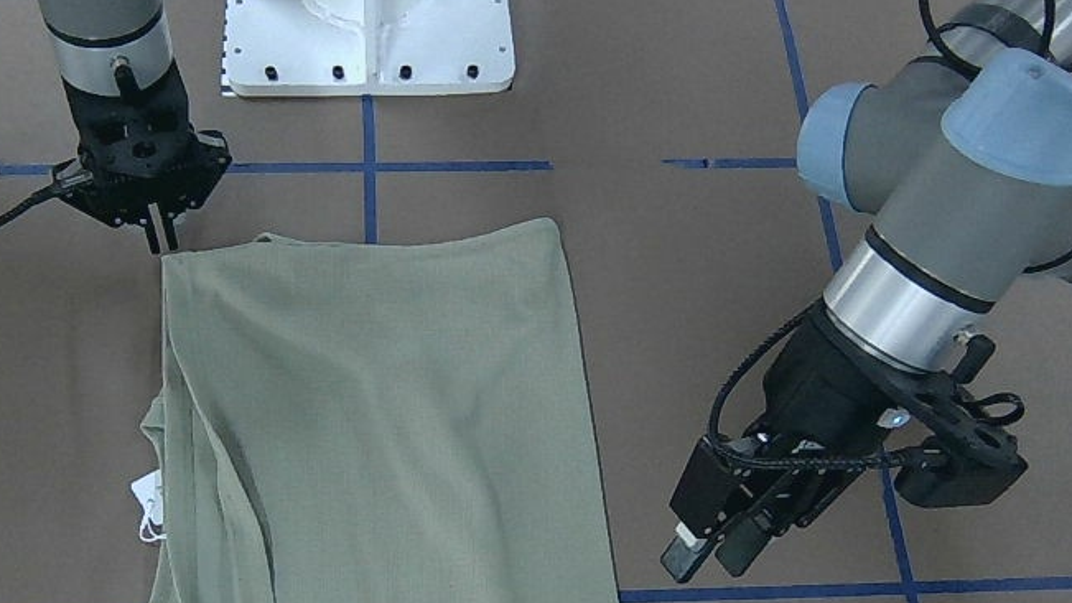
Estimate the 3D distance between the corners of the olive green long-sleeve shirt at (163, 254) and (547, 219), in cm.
31.9
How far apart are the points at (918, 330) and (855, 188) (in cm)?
17.1
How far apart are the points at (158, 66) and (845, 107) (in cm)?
43.9
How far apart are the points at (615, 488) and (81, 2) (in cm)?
49.8
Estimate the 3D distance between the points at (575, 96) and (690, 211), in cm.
15.8
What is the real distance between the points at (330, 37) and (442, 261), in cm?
26.4
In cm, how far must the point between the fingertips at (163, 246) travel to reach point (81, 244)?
8.9
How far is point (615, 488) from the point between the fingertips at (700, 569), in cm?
17.9
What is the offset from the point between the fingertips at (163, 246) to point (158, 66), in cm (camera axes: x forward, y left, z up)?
-17.9, -4.3, 8.4
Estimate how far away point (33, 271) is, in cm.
93.2
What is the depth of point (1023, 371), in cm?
94.2
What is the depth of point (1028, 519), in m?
0.884
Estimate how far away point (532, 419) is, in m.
0.895
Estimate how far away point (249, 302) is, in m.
0.915
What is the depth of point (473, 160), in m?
1.010
